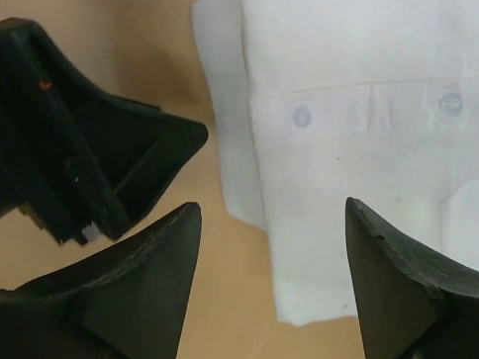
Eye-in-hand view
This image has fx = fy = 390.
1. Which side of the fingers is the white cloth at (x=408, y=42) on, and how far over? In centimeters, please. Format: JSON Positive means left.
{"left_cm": -7.7}
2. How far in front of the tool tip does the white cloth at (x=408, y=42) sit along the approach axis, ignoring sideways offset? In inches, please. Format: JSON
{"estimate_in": 4.6}
